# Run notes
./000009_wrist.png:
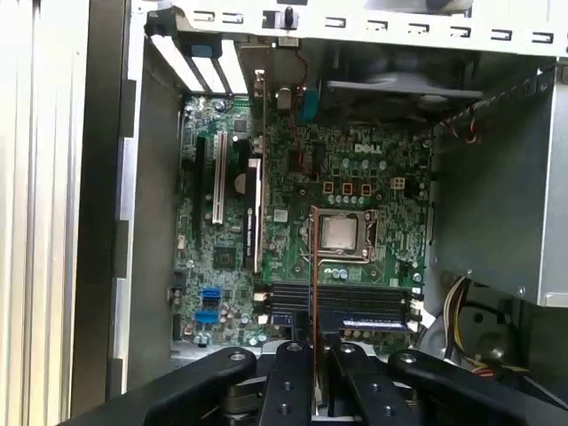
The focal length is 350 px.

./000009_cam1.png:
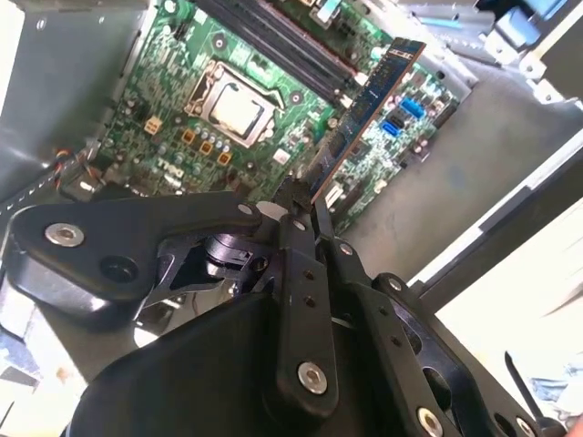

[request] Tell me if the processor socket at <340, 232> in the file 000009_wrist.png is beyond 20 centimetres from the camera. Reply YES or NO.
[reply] YES.
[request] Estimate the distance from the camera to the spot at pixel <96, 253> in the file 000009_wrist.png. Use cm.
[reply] 18.8 centimetres.
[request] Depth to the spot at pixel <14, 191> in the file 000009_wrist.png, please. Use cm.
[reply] 35.0 centimetres.
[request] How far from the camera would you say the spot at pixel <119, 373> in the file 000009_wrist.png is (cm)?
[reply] 19.5 centimetres.
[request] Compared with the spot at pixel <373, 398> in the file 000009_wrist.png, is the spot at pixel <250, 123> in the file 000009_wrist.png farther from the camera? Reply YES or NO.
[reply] YES.
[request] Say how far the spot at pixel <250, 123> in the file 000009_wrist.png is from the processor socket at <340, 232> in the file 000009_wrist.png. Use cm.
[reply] 13.6 centimetres.
